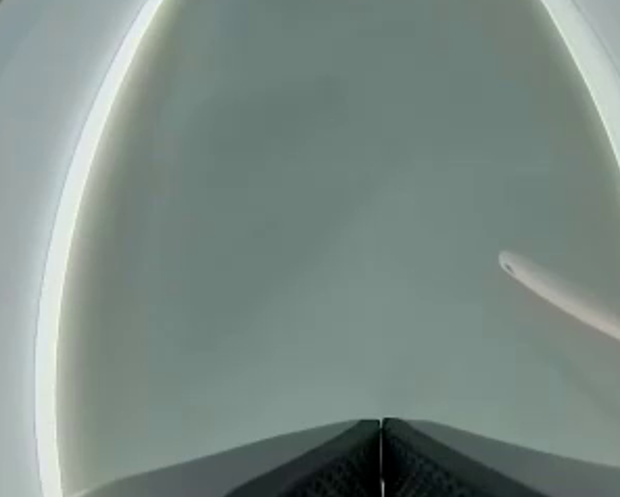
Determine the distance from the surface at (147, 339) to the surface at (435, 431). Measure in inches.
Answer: 12.9 inches
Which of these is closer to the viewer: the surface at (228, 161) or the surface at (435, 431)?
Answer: the surface at (435, 431)
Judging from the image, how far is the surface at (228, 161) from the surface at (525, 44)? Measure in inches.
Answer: 20.8 inches
